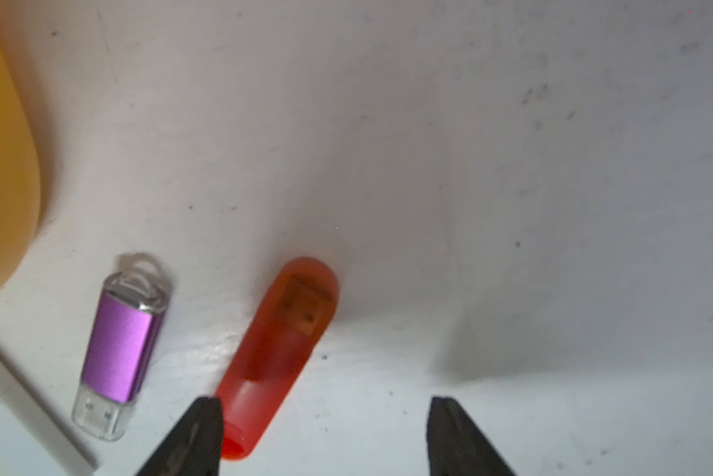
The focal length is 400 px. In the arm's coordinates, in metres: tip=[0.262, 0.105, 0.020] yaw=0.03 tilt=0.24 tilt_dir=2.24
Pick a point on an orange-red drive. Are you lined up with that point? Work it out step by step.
Orange-red drive: at (299, 304)
Going straight down, the gripper lands at: (323, 373)
Gap right in the image ≈ -0.005 m
Gap up in the image ≈ 0.024 m
Image right, in the arm's axes = (cos(yaw), sin(yaw)) = (cos(0.03), sin(0.03)) = (1.000, 0.030)
Image up, in the arm's axes = (-sin(yaw), cos(yaw)) = (-0.030, 1.000)
Move = gap right × image right + gap up × image up = -0.005 × (1.000, 0.030) + 0.024 × (-0.030, 1.000) = (-0.006, 0.024) m
Target = tip + move = (0.262, 0.105) + (-0.006, 0.024) = (0.256, 0.129) m
Distance to move = √((-0.006)² + 0.024²) = 0.025 m
Lined up (within 0.02 m)? 0.025 ≥ 0.02, so no
